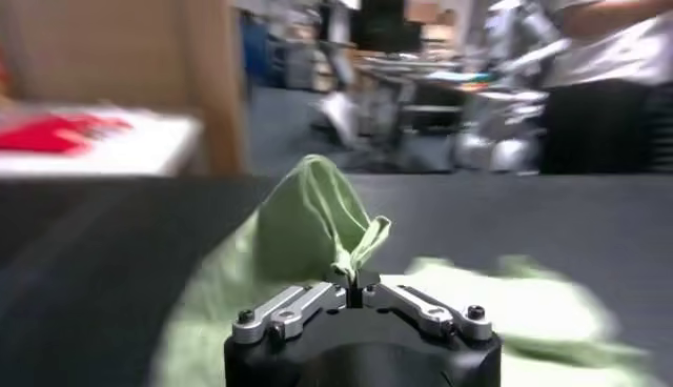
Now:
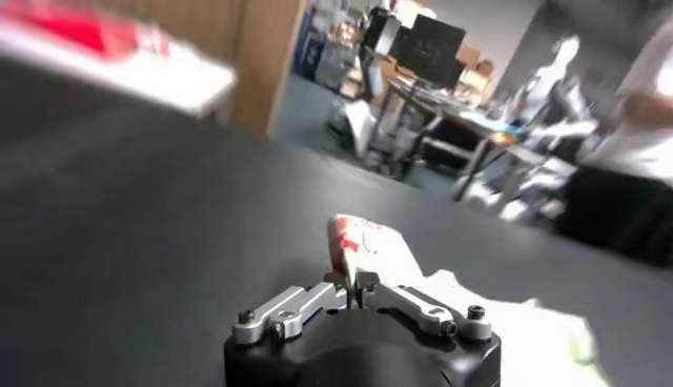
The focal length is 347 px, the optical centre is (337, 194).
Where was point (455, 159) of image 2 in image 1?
[444, 116]
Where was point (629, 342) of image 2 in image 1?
[596, 255]
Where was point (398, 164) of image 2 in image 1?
[386, 142]
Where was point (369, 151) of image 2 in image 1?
[359, 137]
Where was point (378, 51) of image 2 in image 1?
[335, 40]
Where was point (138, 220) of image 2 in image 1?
[120, 298]
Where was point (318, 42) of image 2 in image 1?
[279, 49]
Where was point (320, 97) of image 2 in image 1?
[296, 101]
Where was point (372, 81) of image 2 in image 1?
[340, 70]
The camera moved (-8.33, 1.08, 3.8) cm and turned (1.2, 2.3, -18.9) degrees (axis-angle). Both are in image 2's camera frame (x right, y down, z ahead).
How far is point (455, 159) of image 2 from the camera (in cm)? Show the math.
Same point in image 1: (444, 116)
Lens distortion: small
Without the rotation = (444, 116) rotated by (-1.2, -2.3, 18.9) degrees = (447, 160)
Shift in x = 447 - 455 = -8 px, too small to triangulate
Depth ≈ 404.1 cm
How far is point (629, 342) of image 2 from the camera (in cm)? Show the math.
Same point in image 1: (596, 255)
Lens distortion: small
Without the rotation = (596, 255) rotated by (-1.2, -2.3, 18.9) degrees = (543, 338)
Shift in x = 543 - 629 = -86 px
Pixels from centre = 543 - 337 = 206 px
Depth = (focal length × move right - pixels from centre × move ahead) / shift = (347 × (-8.33) - 206 × 3.8) / (-86) = (-2890.51 - 782.8) / (-86) = -3673.31 / (-86) = 42.7 cm
